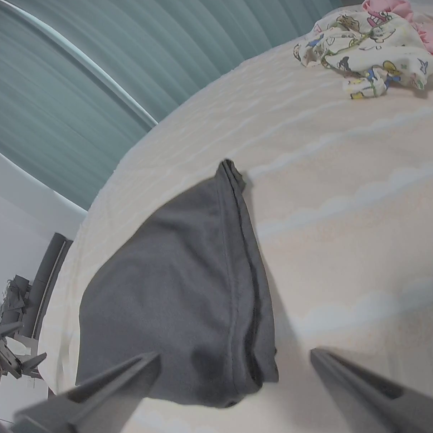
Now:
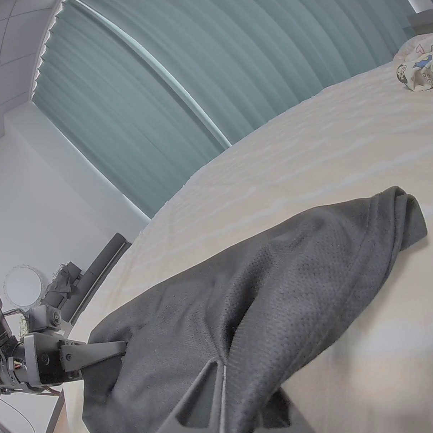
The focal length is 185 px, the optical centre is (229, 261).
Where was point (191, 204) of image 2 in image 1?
[124, 189]
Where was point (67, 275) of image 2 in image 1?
[16, 289]
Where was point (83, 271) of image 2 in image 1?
[31, 281]
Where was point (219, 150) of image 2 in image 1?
[145, 130]
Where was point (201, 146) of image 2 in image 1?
[127, 128]
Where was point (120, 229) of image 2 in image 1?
[58, 228]
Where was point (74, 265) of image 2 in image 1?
[21, 277]
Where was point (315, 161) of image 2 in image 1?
[212, 141]
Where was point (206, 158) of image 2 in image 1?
[133, 140]
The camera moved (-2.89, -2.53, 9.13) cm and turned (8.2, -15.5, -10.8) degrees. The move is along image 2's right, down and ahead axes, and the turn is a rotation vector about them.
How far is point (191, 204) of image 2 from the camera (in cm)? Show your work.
Match in image 1: (124, 189)
Lens distortion: too large to triangulate
Depth ≈ 54.2 cm
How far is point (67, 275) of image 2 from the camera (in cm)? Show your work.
Match in image 1: (16, 289)
Lens distortion: too large to triangulate
Depth ≈ 156.0 cm
